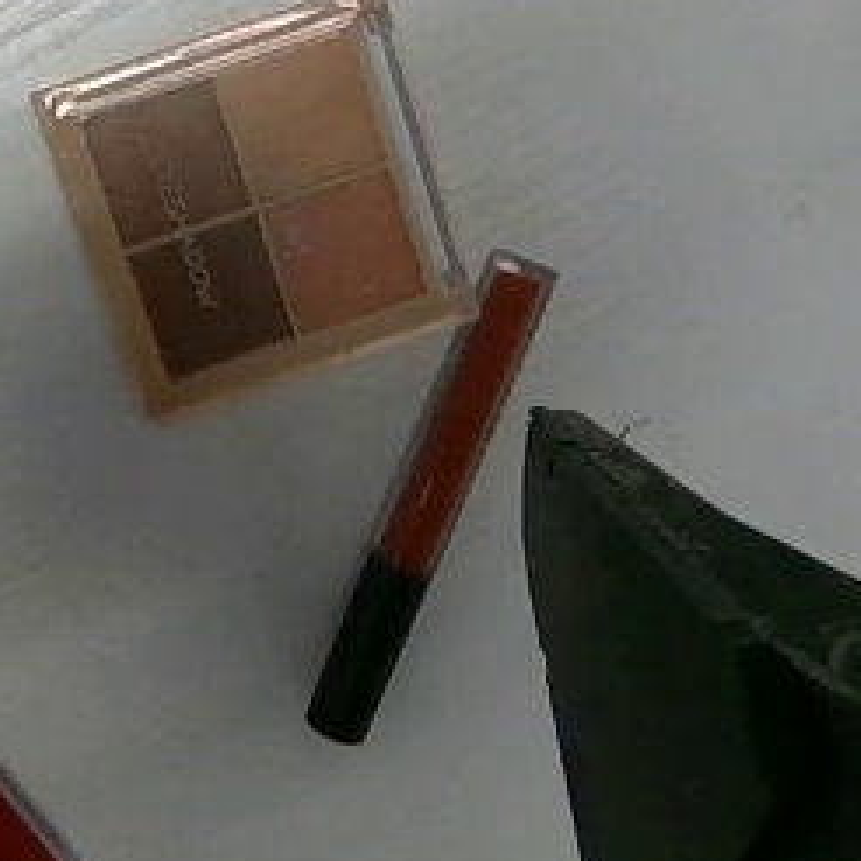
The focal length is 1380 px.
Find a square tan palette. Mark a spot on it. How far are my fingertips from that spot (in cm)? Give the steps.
Where the fingertips would meet: pixel (197, 437), depth ~ 14.9 cm
Square tan palette: pixel (246, 166), depth ~ 26.0 cm
Forward = object depth - fingertip depth = 26.0 - 14.9 = 11.1 cm
Right of the fingertips ~ 0.5 cm
Down from the fingertips ~ -3.9 cm
Distance = sqrt(forward**2 + right**2 + down**2) = sqrt(11.1**2 + 0.5**2 + (-3.9)**2) = 11.8 cm
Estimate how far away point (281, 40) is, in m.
0.259
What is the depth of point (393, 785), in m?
0.292
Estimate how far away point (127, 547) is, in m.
0.277
